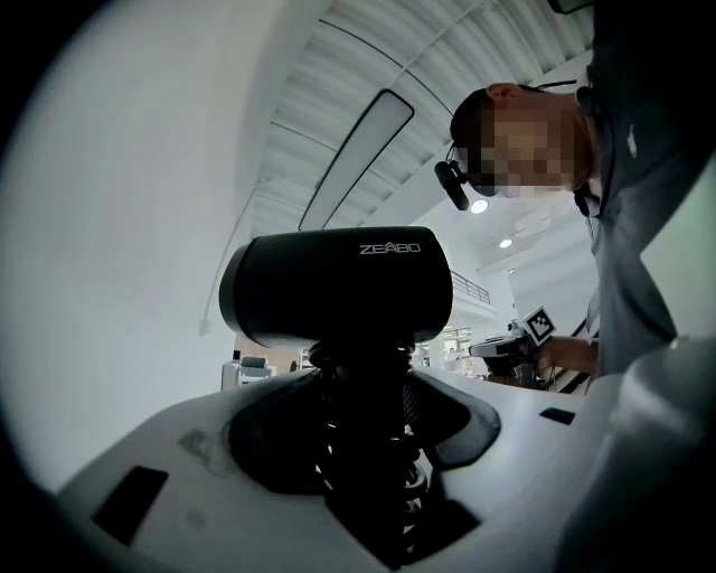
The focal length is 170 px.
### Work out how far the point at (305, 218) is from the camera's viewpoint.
Close to 120 cm.

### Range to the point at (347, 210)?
I'd estimate 153 cm.

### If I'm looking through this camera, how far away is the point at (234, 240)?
107 cm or so.

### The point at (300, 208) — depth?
148 cm from the camera.

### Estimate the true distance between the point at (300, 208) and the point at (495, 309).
Close to 688 cm.

